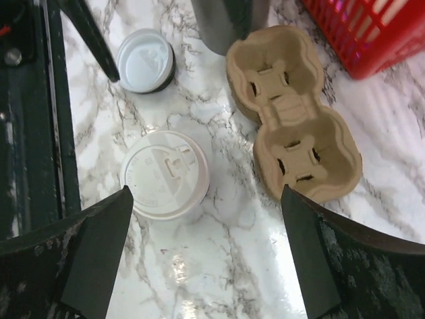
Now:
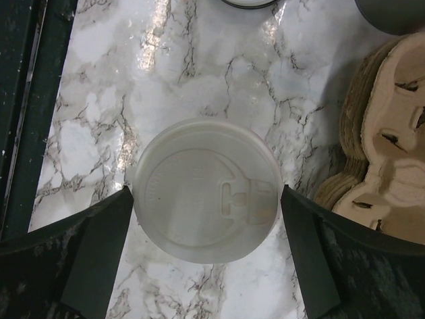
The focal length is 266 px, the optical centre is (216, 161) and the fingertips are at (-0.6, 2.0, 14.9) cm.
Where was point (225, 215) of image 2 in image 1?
[174, 176]
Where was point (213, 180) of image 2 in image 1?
[158, 161]
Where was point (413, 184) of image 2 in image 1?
[291, 107]
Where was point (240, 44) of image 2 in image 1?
[167, 108]
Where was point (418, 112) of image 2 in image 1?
[281, 76]
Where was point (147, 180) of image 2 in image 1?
[125, 178]
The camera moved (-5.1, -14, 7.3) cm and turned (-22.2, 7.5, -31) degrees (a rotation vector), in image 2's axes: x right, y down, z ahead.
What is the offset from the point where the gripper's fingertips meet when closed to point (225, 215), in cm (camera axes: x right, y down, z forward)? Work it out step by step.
Same point in image 1: (174, 176)
Lens distortion: small
Corrected for the turn = (174, 176) rotated by (22.2, -7.5, 31) degrees = (162, 36)
Shift in y = 36 - 215 = -179 px
Pixels from centre = 36 - 161 = -125 px
Depth = (focal length * move down - pixels from centre * move ahead) / shift = (266 * (-14) - (-125) * 7.3) / (-179) = (-3724 - (-912.5)) / (-179) = -2811.5 / (-179) = 15.7 cm
Right of the camera = (x - centre x) * depth / focal length = (225 - 216) * 15.7 / 266 = 0.5 cm
Down from the camera = (y - centre y) * depth / focal length = (215 - 161) * 15.7 / 266 = 3.2 cm
Offset = (right, down, depth) - fingertips = (0.5, 3.2, 15.7) - (-0.6, 2.0, 14.9) = (1.1, 1.2, 0.8) cm
If I closed now, would that point be between the fingertips? maybe
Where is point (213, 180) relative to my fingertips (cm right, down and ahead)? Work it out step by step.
Same point in image 1: (158, 161)
Lens distortion: small
Corrected for the turn = (158, 161) rotated by (22.2, -7.5, 31) degrees = (153, 9)
Shift in y = 9 - 180 = -171 px
Pixels from centre = 9 - 161 = -152 px
Depth = (focal length * move down - pixels from centre * move ahead) / shift = (266 * (-14) - (-152) * 7.3) / (-171) = (-3724 - (-1109.6)) / (-171) = -2614.4 / (-171) = 15.3 cm
Right of the camera = (x - centre x) * depth / focal length = (213 - 216) * 15.3 / 266 = -0.2 cm
Down from the camera = (y - centre y) * depth / focal length = (180 - 161) * 15.3 / 266 = 1.1 cm
Offset = (right, down, depth) - fingertips = (-0.2, 1.1, 15.3) - (-0.6, 2.0, 14.9) = (0.4, -0.9, 0.4) cm
If I closed now, would that point be between the fingertips? maybe
